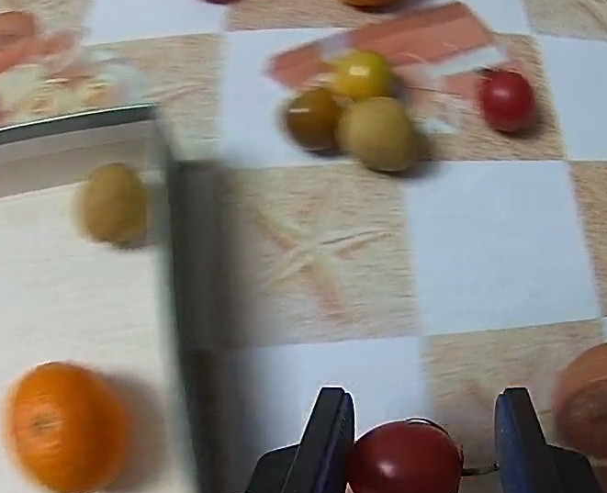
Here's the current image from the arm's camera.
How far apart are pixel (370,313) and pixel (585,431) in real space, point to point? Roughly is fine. 83 mm
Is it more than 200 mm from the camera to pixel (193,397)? No
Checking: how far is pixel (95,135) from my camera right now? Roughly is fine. 179 mm
